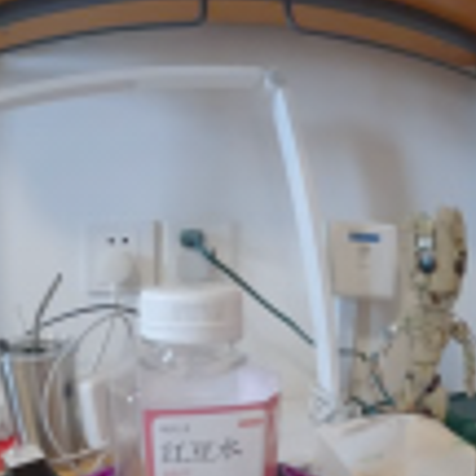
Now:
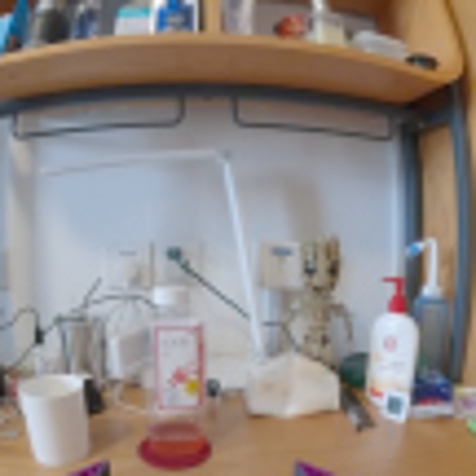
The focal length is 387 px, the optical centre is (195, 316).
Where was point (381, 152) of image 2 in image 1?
[473, 109]
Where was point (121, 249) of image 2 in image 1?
[108, 232]
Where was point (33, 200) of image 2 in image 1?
out of view
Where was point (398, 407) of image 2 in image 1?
out of view
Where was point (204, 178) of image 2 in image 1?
[239, 124]
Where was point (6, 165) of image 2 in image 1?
out of view
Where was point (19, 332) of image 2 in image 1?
out of view
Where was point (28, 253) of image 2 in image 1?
out of view
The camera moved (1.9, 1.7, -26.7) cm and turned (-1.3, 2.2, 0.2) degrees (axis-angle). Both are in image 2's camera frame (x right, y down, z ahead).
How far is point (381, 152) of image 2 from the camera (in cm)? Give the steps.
Same point in image 1: (473, 109)
Lens distortion: too large to triangulate
Depth ≈ 68.0 cm
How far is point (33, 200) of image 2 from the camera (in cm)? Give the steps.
Same point in image 1: out of view, so can't triangulate
Depth ≈ 67.5 cm
